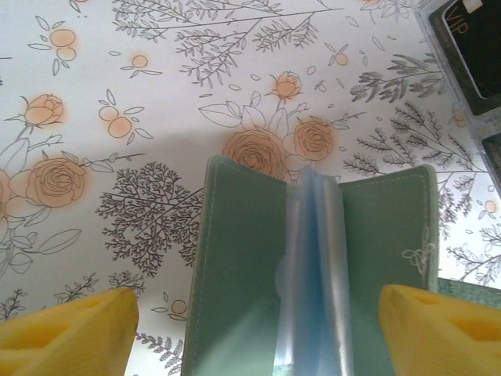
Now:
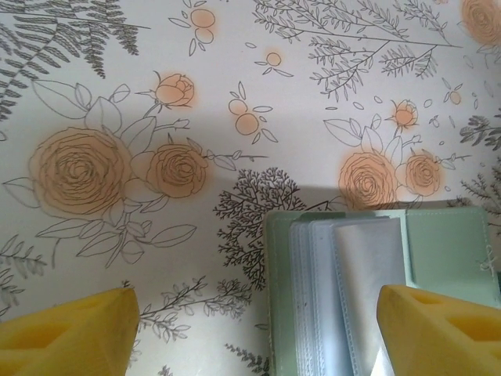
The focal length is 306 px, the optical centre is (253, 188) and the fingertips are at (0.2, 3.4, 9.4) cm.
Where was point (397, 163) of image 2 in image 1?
[283, 134]
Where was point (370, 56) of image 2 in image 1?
[242, 37]
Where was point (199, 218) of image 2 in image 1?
[82, 221]
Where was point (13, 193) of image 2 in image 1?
out of view
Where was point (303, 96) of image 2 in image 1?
[174, 90]
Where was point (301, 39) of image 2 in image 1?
[166, 36]
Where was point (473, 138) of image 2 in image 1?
[366, 94]
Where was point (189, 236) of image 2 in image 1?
[74, 239]
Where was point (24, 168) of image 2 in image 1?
out of view
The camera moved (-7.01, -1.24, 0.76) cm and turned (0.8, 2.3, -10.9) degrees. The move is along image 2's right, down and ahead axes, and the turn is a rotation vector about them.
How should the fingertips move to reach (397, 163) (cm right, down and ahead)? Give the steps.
Same point in image 1: (283, 134)
Lens distortion: small
With the camera's turn undone = (283, 134) rotated by (-0.8, -2.3, 10.9) degrees = (280, 144)
Disparity in x = 280 − 397 = -117 px
Pixels from centre = 280 − 253 = 27 px
Depth = (focal length × move right − pixels from centre × move ahead) / disparity = (306 × (-7.01) − 27 × 0.76) / (-117) = (-2145.06 − 20.52) / (-117) = -2165.58 / (-117) = 18.5 cm
Right of the camera = (x − centre x) × depth / focal length = (397 − 253) × 18.5 / 306 = 8.7 cm
Down from the camera = (y − centre y) × depth / focal length = (163 − 188) × 18.5 / 306 = -1.5 cm
From the fingertips = (right, down, depth) − fingertips = (8.7, -1.5, 18.5) − (0.2, 3.4, 9.4) = (8.5, -4.9, 9.1) cm
Between the fingers? no
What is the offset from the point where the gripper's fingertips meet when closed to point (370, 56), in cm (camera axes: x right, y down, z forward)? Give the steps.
Same point in image 1: (242, 37)
Lens distortion: small
With the camera's turn undone = (242, 37) rotated by (-0.8, -2.3, 10.9) degrees = (258, 42)
Disparity in x = 258 − 370 = -112 px
Pixels from centre = 258 − 253 = 5 px
Depth = (focal length × move right − pixels from centre × move ahead) / disparity = (306 × (-7.01) − 5 × 0.76) / (-112) = (-2145.06 − 3.8) / (-112) = -2148.86 / (-112) = 19.2 cm
Right of the camera = (x − centre x) × depth / focal length = (370 − 253) × 19.2 / 306 = 7.3 cm
Down from the camera = (y − centre y) × depth / focal length = (56 − 188) × 19.2 / 306 = -8.3 cm
From the fingertips = (right, down, depth) − fingertips = (7.3, -8.3, 19.2) − (0.2, 3.4, 9.4) = (7.1, -11.7, 9.8) cm
Between the fingers? no
